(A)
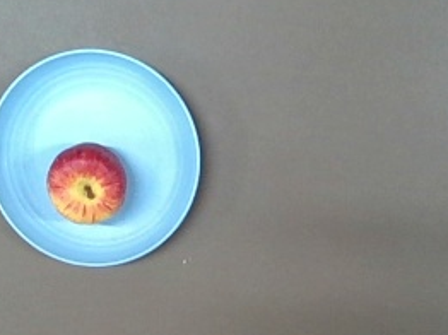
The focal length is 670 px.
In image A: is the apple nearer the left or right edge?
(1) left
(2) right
1

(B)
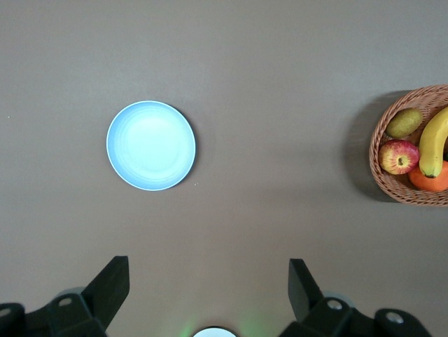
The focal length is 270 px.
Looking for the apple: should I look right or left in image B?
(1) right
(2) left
1

